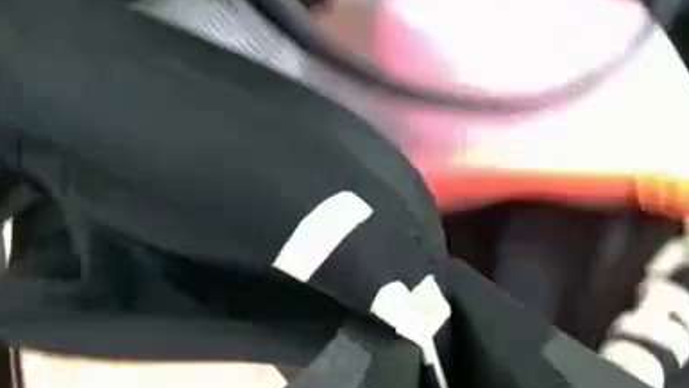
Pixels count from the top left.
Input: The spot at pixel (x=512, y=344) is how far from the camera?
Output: 7.1 centimetres or so.
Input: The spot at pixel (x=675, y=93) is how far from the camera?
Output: 21.8 centimetres or so.
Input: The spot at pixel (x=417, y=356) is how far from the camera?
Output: 6.9 centimetres or so.
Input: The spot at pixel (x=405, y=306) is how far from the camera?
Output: 8.1 centimetres or so.
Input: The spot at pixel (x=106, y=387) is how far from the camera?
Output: 34.2 centimetres or so.
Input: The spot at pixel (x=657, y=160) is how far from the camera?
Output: 21.1 centimetres or so.
